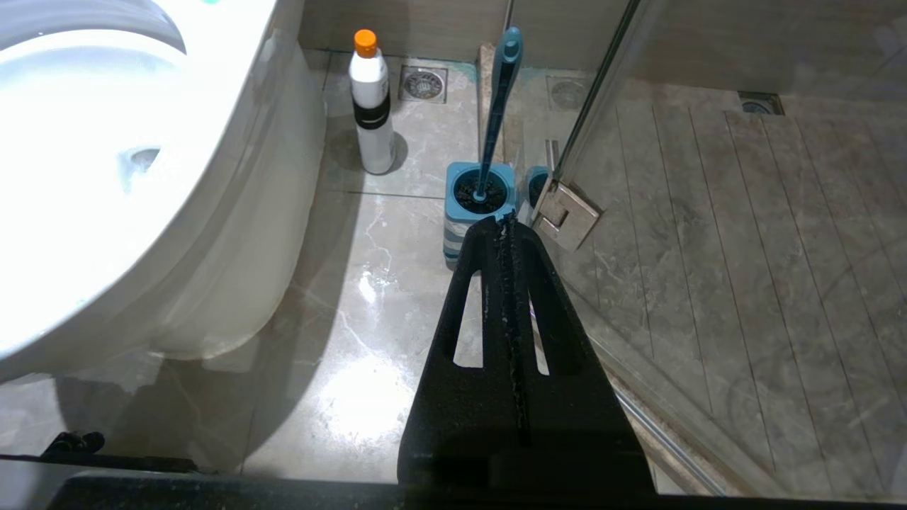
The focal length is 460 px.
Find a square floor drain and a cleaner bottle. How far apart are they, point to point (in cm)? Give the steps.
Square floor drain: at (423, 80), depth ≈ 94.2 cm
Cleaner bottle: at (370, 87), depth ≈ 65.9 cm
Gap in the image plane ≈ 13.4 cm
Depth gap = 94.2 - 65.9 = 28.3 cm
Straight-line distance = sqrt(gap in the image plane^2 + depth gap^2) = sqrt(13.4^2 + 28.3^2) = 31.3 cm
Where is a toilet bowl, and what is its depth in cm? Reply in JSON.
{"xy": [121, 153], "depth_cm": 56.9}
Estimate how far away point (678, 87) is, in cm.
32.6
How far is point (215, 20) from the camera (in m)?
0.432
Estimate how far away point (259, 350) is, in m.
0.692
